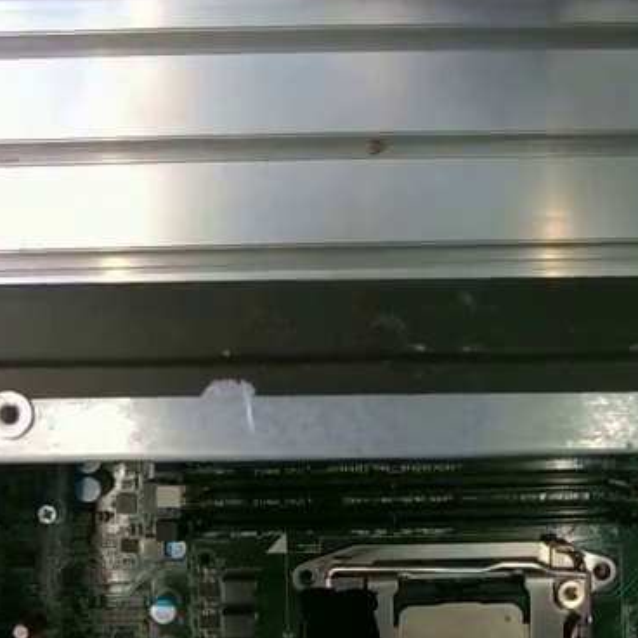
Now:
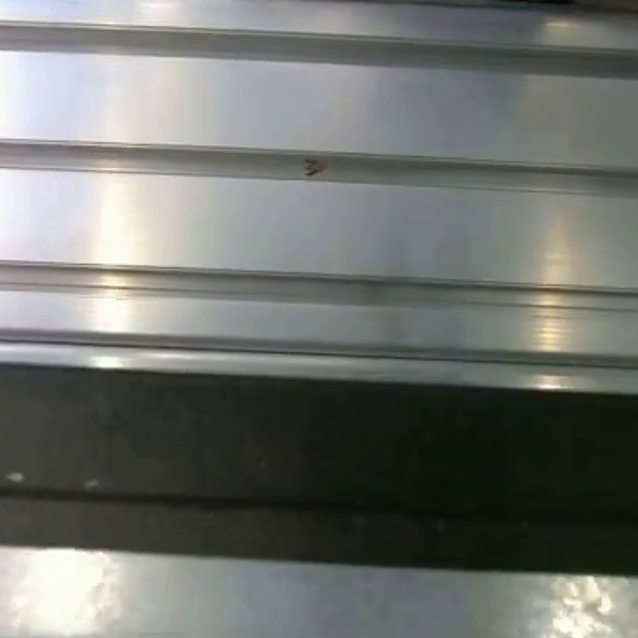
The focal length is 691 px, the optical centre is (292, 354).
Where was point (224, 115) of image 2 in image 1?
[296, 103]
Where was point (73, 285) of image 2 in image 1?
[171, 266]
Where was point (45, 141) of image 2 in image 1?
[137, 137]
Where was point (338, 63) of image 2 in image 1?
[396, 50]
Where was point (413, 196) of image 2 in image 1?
[470, 167]
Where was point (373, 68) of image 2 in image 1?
[428, 53]
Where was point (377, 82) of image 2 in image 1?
[427, 64]
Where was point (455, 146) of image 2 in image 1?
[505, 119]
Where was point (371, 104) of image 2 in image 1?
[428, 86]
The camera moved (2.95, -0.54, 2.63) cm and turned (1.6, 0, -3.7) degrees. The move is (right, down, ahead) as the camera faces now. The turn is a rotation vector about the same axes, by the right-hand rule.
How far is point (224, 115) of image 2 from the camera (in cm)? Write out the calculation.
In image 1: (296, 103)
Lens distortion: small
Corrected for the turn = (296, 103) rotated by (-1.6, 0, 3.7) degrees = (311, 125)
Disparity in x = 311 − 224 = 87 px
Pixels from centre = 311 − 292 = 19 px
Depth = (focal length × move right − pixels from centre × move ahead) ÷ disparity = (691 × 2.95 − 19 × 2.63) ÷ 87 = (2038.45 − 49.97) ÷ 87 = 1988.48 ÷ 87 = 22.9 cm
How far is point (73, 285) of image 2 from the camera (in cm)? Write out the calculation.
In image 1: (171, 266)
Lens distortion: small
Corrected for the turn = (171, 266) rotated by (-1.6, 0, 3.7) degrees = (177, 278)
Disparity in x = 177 − 73 = 104 px
Pixels from centre = 177 − 292 = -115 px
Depth = (focal length × move right − pixels from centre × move ahead) ÷ disparity = (691 × 2.95 − (-115) × 2.63) ÷ 104 = (2038.45 − (-302.45)) ÷ 104 = 2340.9 ÷ 104 = 22.5 cm
